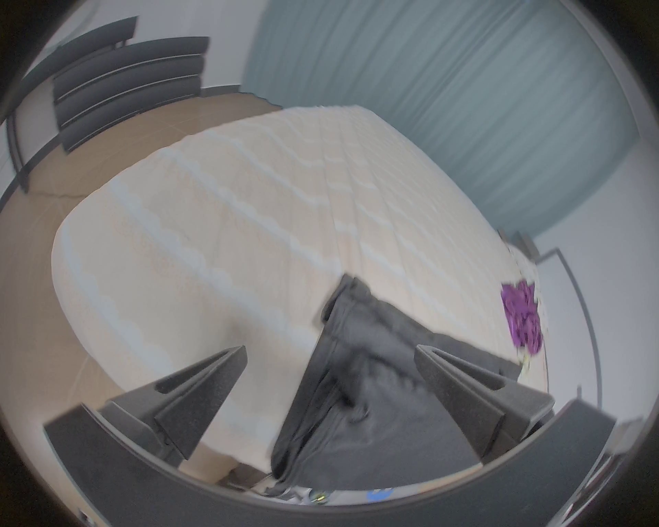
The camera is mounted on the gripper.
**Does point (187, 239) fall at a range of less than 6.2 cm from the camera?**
No.

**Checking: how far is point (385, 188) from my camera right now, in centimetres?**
35.3 cm.

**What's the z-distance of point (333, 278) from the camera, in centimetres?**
18.4 cm.

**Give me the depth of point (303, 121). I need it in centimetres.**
34.1 cm.

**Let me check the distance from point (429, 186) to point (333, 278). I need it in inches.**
23.3 in.

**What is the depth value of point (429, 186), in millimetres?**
557 mm.

